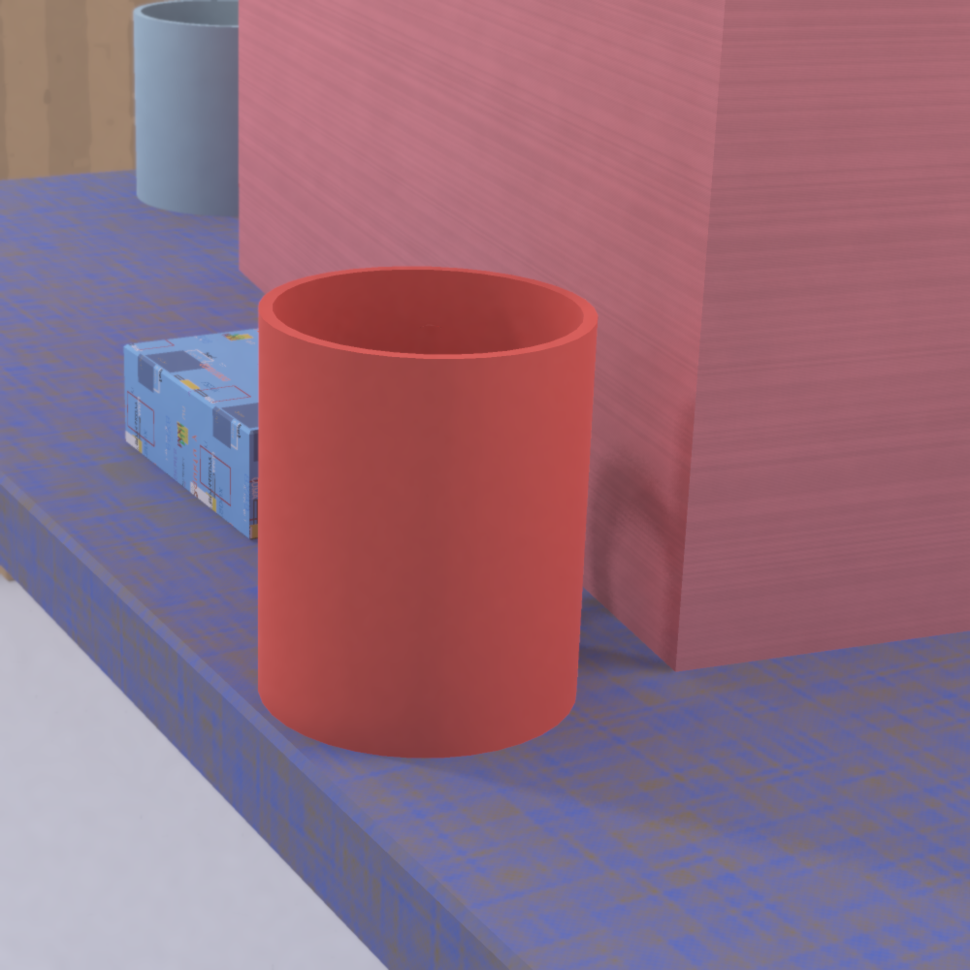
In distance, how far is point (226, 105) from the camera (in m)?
0.907

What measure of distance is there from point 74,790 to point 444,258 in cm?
133.1

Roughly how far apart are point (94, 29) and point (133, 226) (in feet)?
4.311

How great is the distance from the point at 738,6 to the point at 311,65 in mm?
295

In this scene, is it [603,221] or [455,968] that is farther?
[603,221]

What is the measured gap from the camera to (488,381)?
43.9 centimetres

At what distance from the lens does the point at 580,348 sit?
45.5cm

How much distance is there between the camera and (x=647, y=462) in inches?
20.29

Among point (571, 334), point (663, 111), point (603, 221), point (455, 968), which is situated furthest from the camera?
point (603, 221)

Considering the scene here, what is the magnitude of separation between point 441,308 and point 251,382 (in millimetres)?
118

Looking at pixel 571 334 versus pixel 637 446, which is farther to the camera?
pixel 637 446

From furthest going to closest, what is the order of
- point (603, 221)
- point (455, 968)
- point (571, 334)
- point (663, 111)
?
point (603, 221), point (663, 111), point (571, 334), point (455, 968)

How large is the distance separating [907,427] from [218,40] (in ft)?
1.540

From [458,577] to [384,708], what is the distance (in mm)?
34

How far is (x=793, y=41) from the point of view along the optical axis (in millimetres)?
467

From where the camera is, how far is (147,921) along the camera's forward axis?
1682 millimetres

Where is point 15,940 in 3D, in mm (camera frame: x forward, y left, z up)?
(1650, 356, -345)

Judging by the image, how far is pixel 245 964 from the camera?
64.20 inches

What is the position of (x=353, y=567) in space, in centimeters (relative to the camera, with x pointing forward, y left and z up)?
(45.4, 2.7, -1.7)

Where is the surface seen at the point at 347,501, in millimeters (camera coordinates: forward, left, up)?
(449, 28, -3)

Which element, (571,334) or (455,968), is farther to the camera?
(571,334)

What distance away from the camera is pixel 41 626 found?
2191mm

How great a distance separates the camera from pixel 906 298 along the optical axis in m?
0.501
